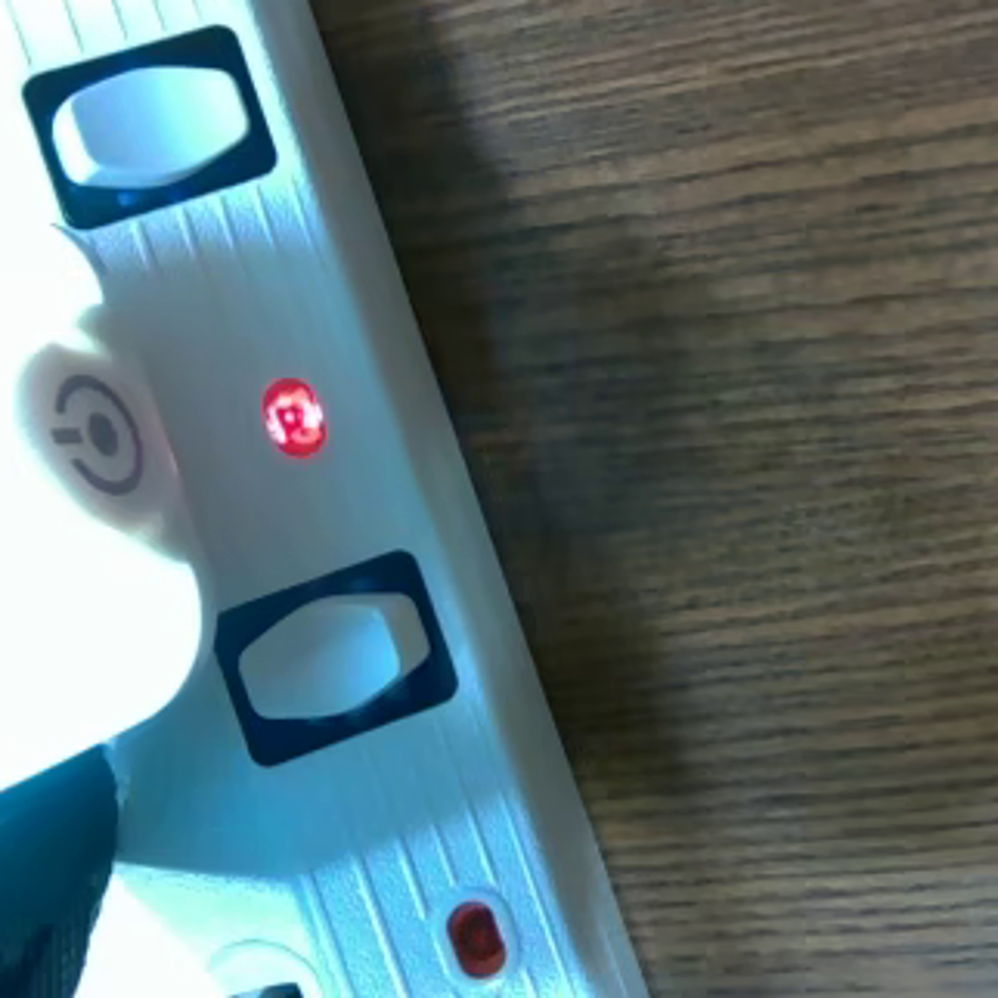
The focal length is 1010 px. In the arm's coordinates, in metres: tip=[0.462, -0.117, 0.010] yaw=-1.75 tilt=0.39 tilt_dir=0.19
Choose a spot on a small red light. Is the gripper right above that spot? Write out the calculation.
Small red light: at (472, 922)
Spot straight below the gripper: (623, 732)
Error right in the picture ≈ -0.012 m
Error up in the picture ≈ -0.012 m
Picture right, in the arm's axes = (cos(yaw), sin(yaw)) = (cos(-1.75), sin(-1.75)) = (-0.178, -0.984)
Picture up, in the arm's axes = (-sin(yaw), cos(yaw)) = (0.984, -0.178)
Move = error right × picture right + error up × picture up = -0.012 × (-0.178, -0.984) + (-0.012) × (0.984, -0.178) = (-0.010, 0.014) m
New position = tip + move = (0.462, -0.117) + (-0.010, 0.014) = (0.452, -0.103) m
Length of the move = √((-0.010)² + 0.014²) = 0.017 m
Lined up (within 0.02 m)? 0.017 < 0.02, so yes
